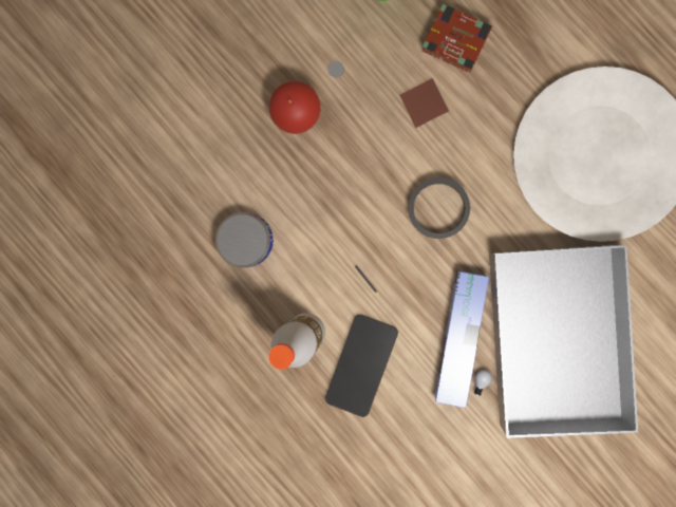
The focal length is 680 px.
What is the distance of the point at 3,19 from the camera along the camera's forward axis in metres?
1.09

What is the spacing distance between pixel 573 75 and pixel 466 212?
254mm

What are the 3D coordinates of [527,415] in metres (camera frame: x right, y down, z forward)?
(0.287, 0.246, 1.028)

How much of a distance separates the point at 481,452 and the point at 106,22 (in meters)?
0.89

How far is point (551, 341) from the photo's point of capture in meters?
1.02

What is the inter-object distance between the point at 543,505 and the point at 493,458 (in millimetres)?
102

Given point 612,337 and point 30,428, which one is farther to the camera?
point 30,428

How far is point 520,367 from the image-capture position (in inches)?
40.45

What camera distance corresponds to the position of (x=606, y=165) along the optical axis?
1.01 m

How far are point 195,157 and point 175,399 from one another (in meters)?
0.39

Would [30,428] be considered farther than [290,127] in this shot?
Yes

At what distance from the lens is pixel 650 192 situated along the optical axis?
1.00m

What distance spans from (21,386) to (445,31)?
0.87m

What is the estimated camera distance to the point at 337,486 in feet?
3.47

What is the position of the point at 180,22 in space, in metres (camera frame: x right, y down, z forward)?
(-0.249, -0.364, 1.068)

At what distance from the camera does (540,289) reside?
102.3cm

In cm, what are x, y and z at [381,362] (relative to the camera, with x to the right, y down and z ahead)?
(6.7, 16.8, 104.1)

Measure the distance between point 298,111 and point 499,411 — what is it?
0.54 m

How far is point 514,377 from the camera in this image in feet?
3.37

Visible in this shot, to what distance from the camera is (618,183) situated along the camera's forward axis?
3.309 feet
